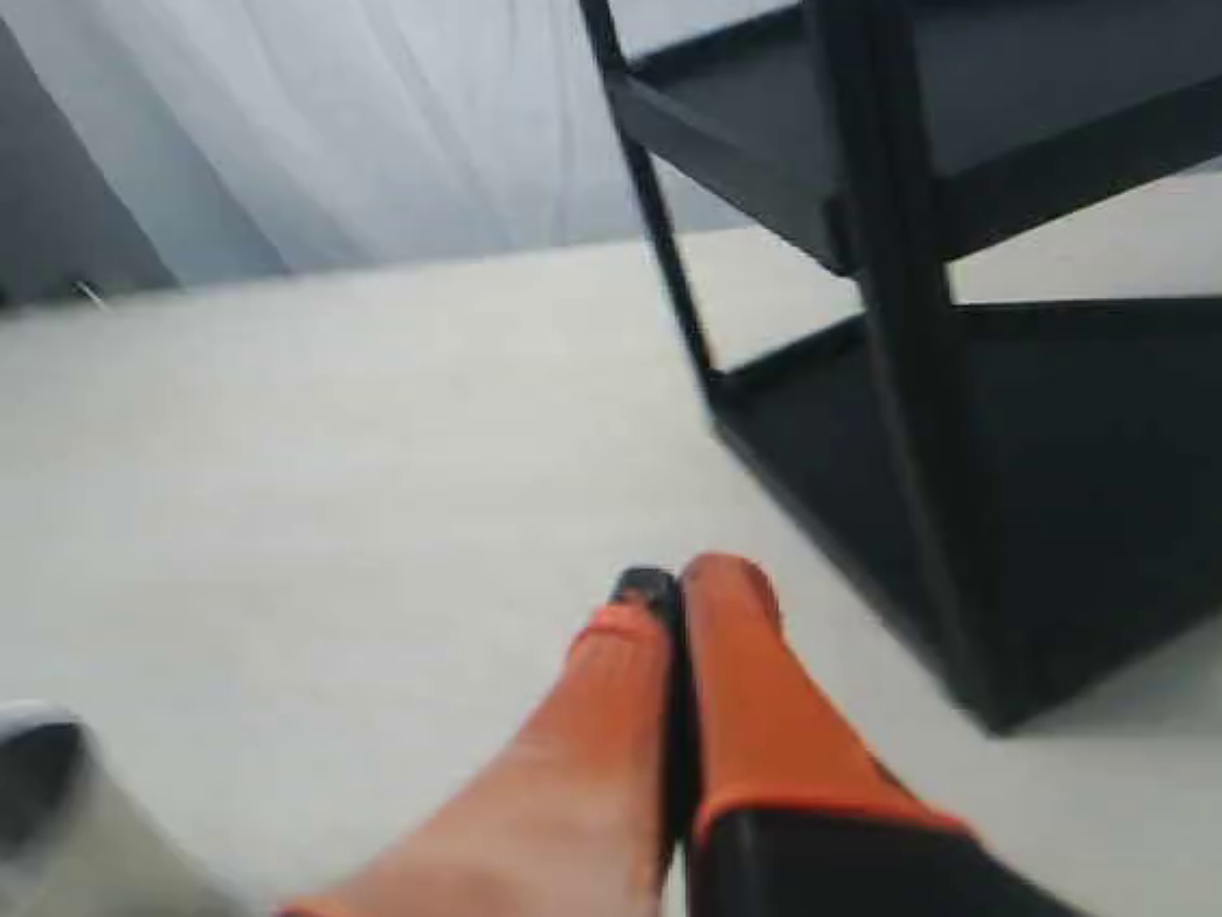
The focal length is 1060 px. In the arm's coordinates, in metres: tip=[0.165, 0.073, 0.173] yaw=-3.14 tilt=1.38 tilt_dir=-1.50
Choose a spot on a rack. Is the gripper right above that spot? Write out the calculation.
Rack: at (952, 314)
Where the gripper would land: below the image
Gap right in the image ≈ 0.051 m
Gap up in the image ≈ 0.147 m
Image right, in the arm's axes = (cos(yaw), sin(yaw)) = (cos(-3.14), sin(-3.14)) = (-1.000, -0.002)
Image up, in the arm's axes = (-sin(yaw), cos(yaw)) = (0.002, -1.000)
Move = gap right × image right + gap up × image up = 0.051 × (-1.000, -0.002) + 0.147 × (0.002, -1.000) = (-0.051, -0.147) m
Goal = tip + move = (0.165, 0.073) + (-0.051, -0.147) = (0.114, -0.074) m
Length of the move = √((-0.051)² + (-0.147)²) = 0.156 m
Lined up (within 0.02 m)? 0.156 ≥ 0.02, so no
